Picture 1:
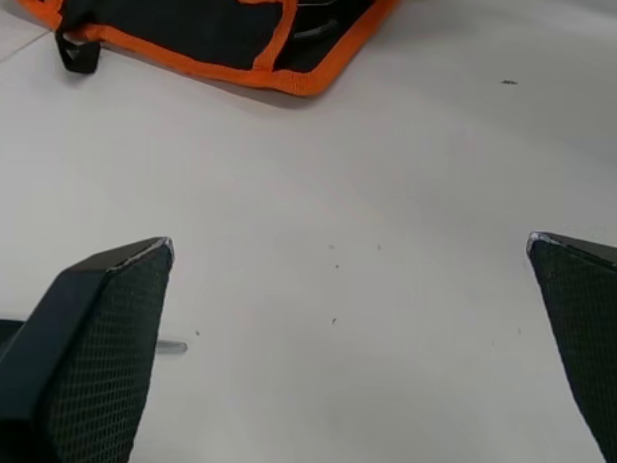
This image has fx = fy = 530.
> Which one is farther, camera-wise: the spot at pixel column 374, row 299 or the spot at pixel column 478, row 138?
the spot at pixel column 478, row 138
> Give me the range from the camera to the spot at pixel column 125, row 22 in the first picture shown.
10.9 inches
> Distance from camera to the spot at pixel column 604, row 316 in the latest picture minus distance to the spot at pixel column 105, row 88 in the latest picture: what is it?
-7.2 inches
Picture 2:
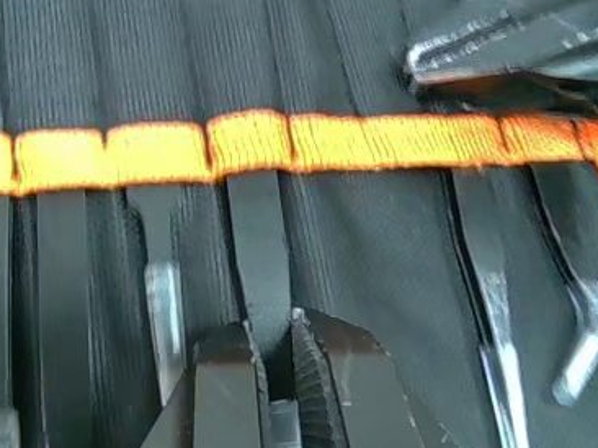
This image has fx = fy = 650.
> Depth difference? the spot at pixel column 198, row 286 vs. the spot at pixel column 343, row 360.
1.0 inches
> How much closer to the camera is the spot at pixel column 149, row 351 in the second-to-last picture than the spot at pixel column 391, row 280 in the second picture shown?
1.0 inches
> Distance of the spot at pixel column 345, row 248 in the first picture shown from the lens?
7.6 inches
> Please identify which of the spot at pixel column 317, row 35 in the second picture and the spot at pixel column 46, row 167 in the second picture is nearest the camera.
the spot at pixel column 46, row 167 in the second picture
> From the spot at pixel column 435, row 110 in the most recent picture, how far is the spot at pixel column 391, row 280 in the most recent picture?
1.6 inches
